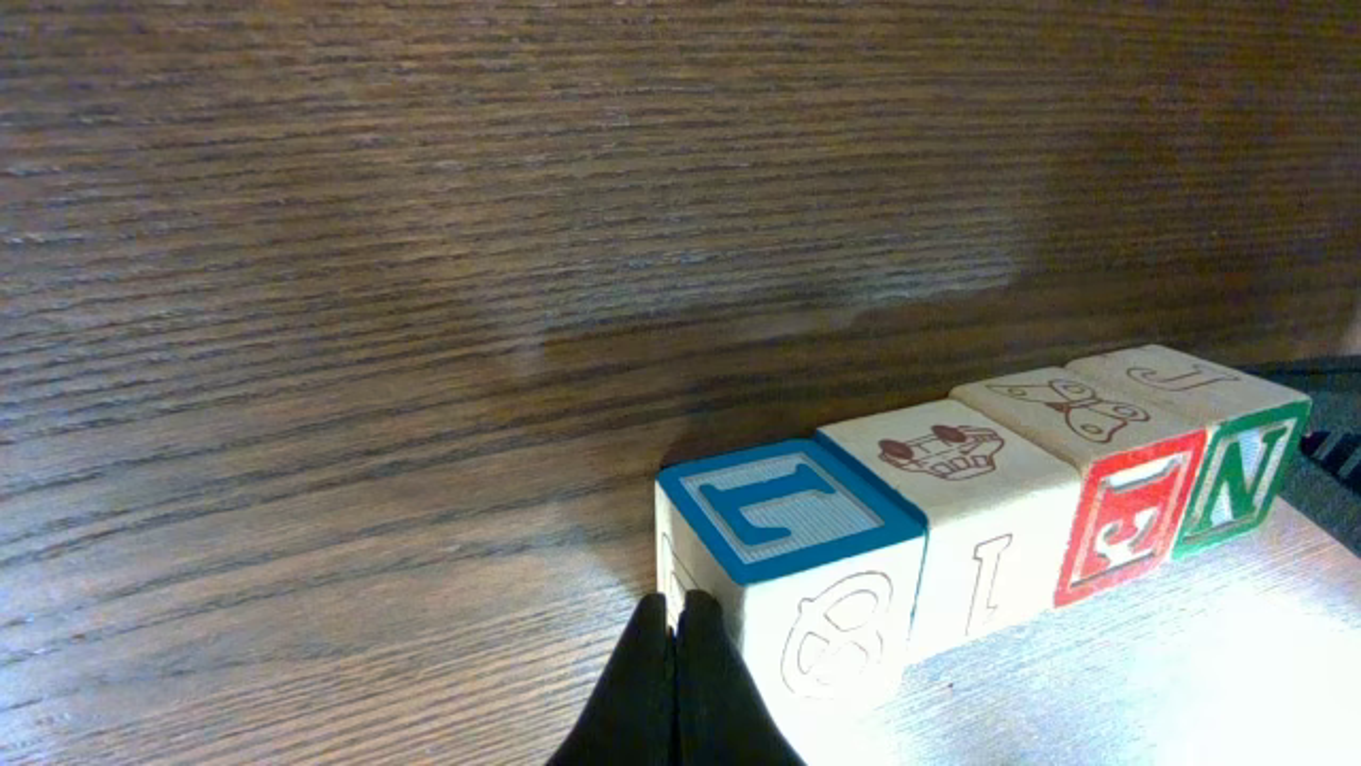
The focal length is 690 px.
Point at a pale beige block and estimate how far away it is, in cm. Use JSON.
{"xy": [989, 488], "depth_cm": 10.3}
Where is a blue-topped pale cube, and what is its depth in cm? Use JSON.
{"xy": [787, 539], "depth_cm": 9.5}
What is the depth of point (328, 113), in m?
0.077
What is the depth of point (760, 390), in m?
0.114
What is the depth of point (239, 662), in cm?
9.6
